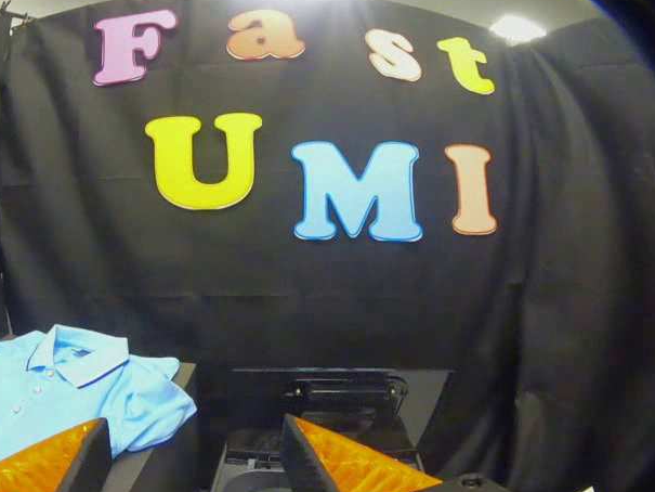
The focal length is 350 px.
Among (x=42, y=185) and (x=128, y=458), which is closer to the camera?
(x=128, y=458)

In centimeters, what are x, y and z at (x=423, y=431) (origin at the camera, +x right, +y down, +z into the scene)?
(20.3, 35.7, 54.0)

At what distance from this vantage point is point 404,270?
1.011 meters

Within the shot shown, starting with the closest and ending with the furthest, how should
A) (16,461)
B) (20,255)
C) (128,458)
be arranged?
(16,461) < (128,458) < (20,255)

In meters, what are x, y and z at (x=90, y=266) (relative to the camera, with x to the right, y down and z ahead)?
(-0.672, 0.054, 0.852)

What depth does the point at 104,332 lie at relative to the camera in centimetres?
88.8

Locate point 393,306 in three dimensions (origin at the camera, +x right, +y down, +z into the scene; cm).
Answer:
(20.1, 19.1, 102.1)

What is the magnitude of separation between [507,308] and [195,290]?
100.2cm

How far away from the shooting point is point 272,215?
38.85 inches

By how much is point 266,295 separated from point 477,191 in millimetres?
740

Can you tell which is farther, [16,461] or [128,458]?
[128,458]

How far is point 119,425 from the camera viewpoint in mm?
268

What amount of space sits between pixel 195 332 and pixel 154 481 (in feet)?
2.350

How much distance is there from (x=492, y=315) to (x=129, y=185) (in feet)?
3.972

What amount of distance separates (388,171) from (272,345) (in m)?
0.662

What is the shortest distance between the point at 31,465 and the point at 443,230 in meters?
1.055

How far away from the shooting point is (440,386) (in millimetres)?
529

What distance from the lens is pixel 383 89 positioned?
96.6cm

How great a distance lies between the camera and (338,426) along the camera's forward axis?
51.9 cm

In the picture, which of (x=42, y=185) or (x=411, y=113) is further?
(x=411, y=113)

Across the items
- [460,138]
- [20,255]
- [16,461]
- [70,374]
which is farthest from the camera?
[460,138]

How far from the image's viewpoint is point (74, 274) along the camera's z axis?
0.824 metres

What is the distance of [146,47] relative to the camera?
0.847 meters
